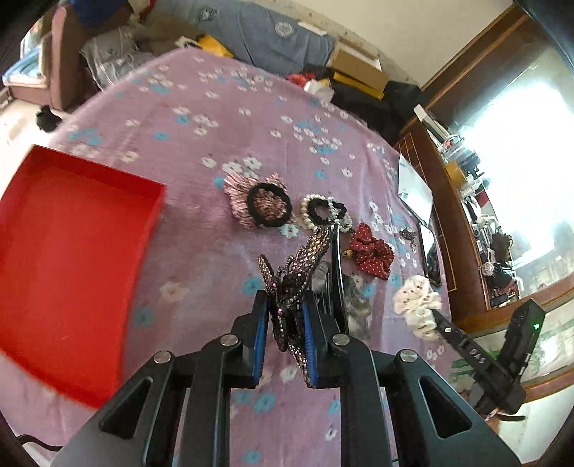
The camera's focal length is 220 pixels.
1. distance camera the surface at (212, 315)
20.7 cm
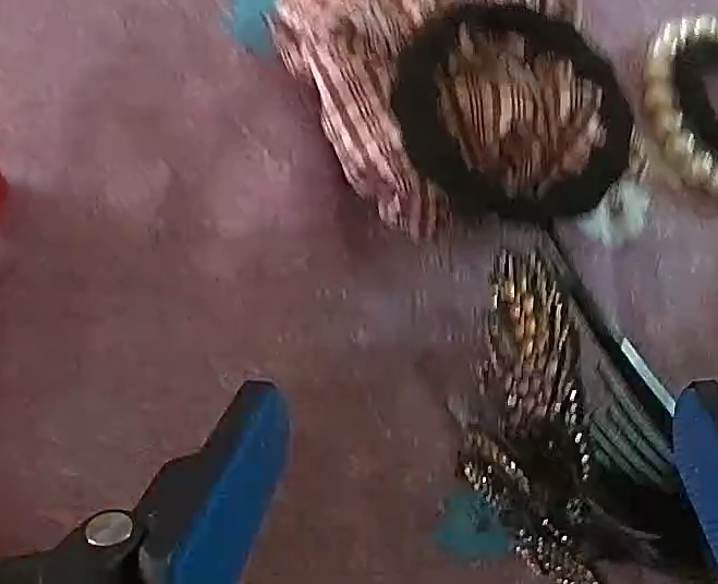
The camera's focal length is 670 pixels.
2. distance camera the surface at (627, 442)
13.8 cm
